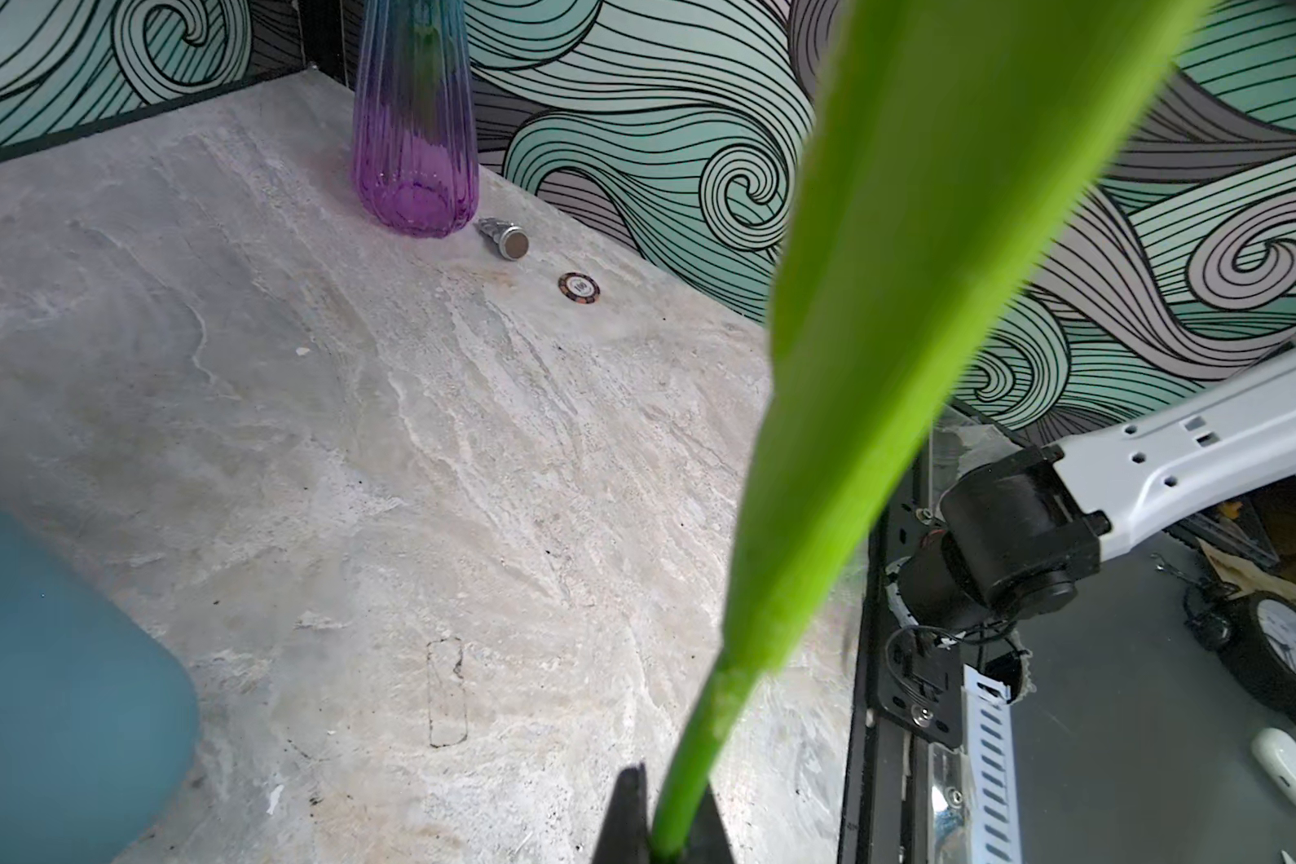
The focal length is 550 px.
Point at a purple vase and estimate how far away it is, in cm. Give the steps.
Position in the image: (413, 143)
Endpoints: (354, 106), (471, 106)
Span in pixels = 471 - 354 = 117 px
Real span: about 9.2 cm
Distance = focal length * real span / span in pixels = 550 * 9.2 / 117 = 43.2 cm
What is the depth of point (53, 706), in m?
0.166
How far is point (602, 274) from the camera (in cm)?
56.9
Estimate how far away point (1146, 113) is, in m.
0.460
